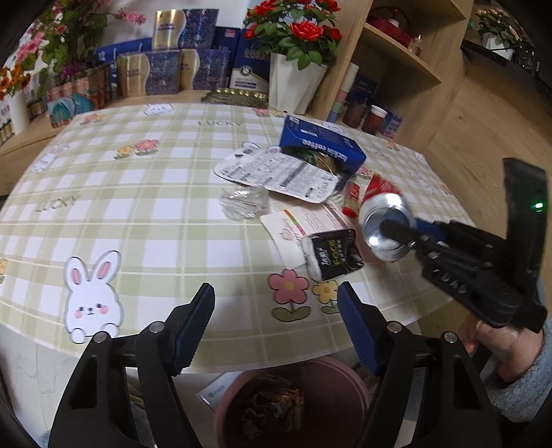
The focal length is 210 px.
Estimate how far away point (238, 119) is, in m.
0.422
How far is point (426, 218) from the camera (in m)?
0.367
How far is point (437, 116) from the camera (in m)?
0.582
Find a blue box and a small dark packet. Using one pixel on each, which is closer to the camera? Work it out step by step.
Blue box: at (299, 134), depth ~ 31.0 cm
Small dark packet: at (332, 255), depth ~ 21.1 cm
Comparison: 21.1 < 31.0
Closer: small dark packet
